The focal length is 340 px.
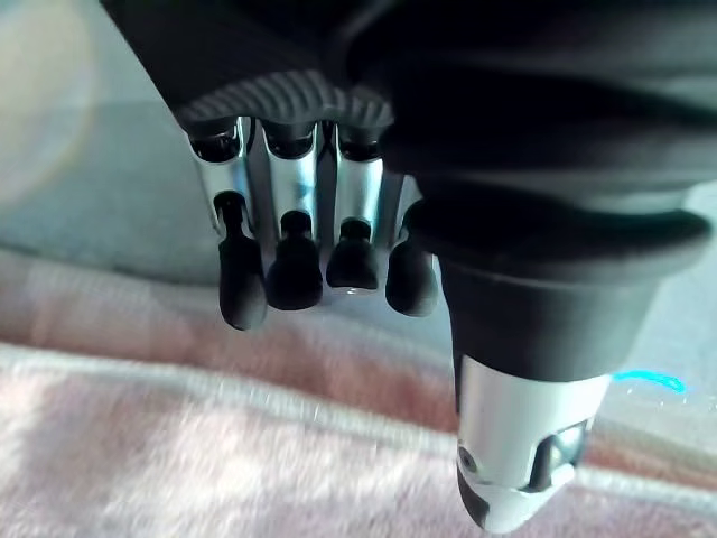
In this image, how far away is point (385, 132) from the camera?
5.6cm

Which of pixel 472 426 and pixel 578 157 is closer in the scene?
pixel 578 157

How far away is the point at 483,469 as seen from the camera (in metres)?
0.07

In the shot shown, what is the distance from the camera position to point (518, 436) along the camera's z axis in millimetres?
62

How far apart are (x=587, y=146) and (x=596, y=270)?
0.02 metres

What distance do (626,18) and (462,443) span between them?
0.246 feet

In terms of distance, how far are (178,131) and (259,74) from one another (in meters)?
0.06

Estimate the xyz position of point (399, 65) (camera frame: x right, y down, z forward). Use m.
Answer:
(0.004, -0.030, 0.047)

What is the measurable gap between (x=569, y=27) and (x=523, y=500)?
0.266 feet

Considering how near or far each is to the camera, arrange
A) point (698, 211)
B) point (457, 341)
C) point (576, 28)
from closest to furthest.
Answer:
point (576, 28)
point (457, 341)
point (698, 211)

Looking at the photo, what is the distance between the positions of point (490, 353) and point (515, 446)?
1.9 cm

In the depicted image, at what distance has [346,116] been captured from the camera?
2.71 inches

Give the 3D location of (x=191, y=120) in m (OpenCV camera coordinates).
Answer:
(-0.043, -0.038, 0.083)

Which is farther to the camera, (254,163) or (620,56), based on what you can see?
(254,163)

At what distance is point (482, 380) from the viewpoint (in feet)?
0.21

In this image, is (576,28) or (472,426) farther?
(472,426)

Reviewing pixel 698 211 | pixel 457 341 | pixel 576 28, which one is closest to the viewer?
pixel 576 28

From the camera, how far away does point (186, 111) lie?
77 millimetres

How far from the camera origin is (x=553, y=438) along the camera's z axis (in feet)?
0.20

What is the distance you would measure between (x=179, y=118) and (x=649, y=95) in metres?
0.09

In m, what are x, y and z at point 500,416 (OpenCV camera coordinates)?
(0.025, 0.026, 0.063)

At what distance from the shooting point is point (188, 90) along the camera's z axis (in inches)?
2.74

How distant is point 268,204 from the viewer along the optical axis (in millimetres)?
128
